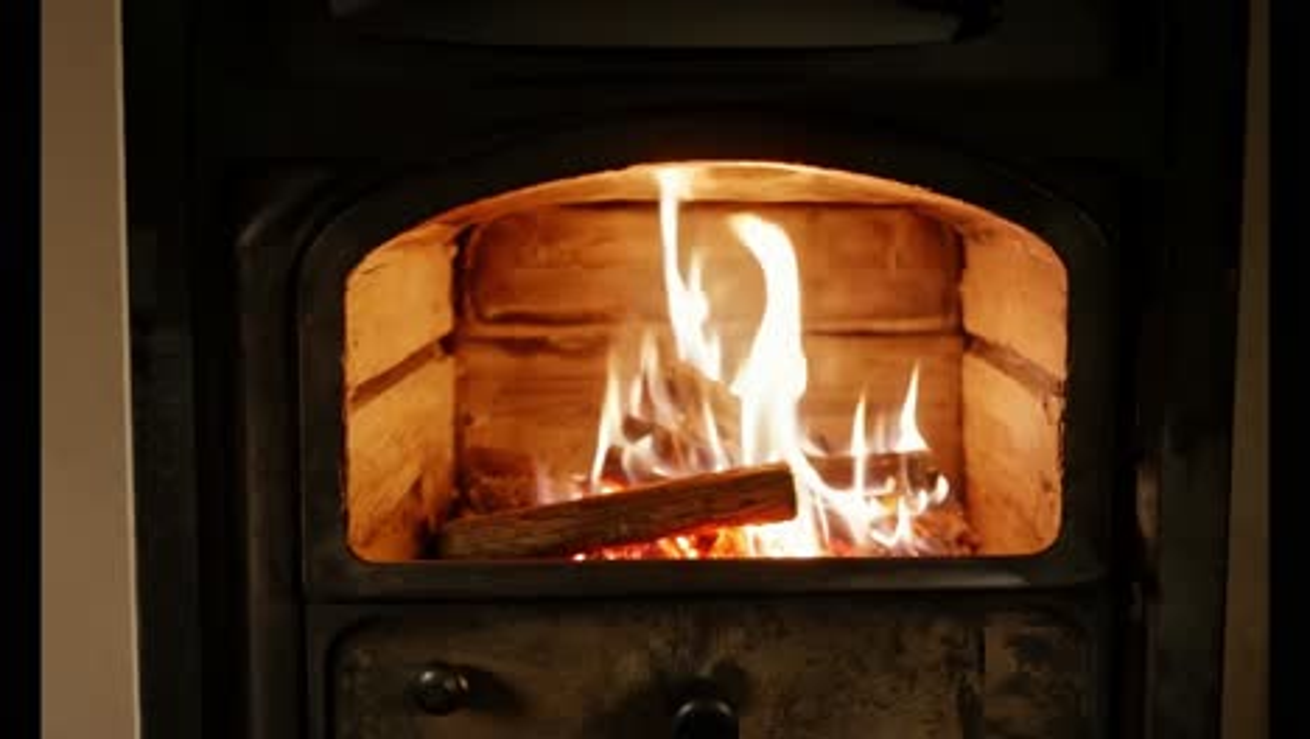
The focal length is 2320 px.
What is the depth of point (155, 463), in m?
1.494
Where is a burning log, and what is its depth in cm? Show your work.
Position in the image: (625, 516)
Edges: (435, 547), (793, 488)
Apparent span = √((793 − 435)² + (547 − 488)²) = 363 px
Physical span ≈ 25.0 cm
Depth = focal length × physical span / apparent span = 2320 × 25.0 / 363 = 159.8 cm
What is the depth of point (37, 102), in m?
1.588
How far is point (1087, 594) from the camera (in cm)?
152.5
